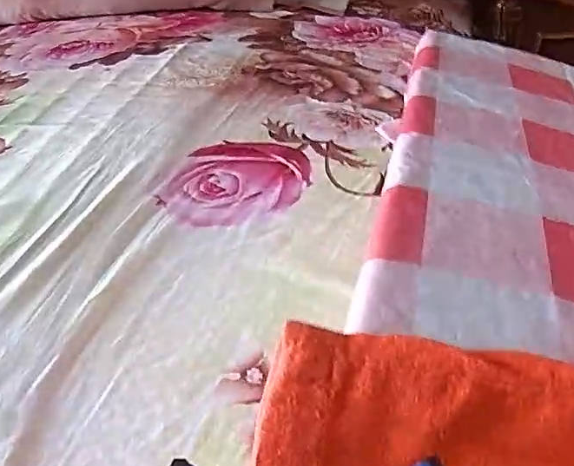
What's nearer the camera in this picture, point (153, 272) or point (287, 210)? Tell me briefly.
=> Point (153, 272), I think.
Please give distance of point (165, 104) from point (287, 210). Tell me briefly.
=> I get 234 mm.
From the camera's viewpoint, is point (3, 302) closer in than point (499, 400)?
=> no
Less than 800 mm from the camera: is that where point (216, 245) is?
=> yes
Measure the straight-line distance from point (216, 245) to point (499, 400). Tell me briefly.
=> Close to 282 mm.
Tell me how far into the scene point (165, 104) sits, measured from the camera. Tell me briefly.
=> 584 mm or so.
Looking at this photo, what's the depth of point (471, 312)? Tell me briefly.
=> 192 mm from the camera.
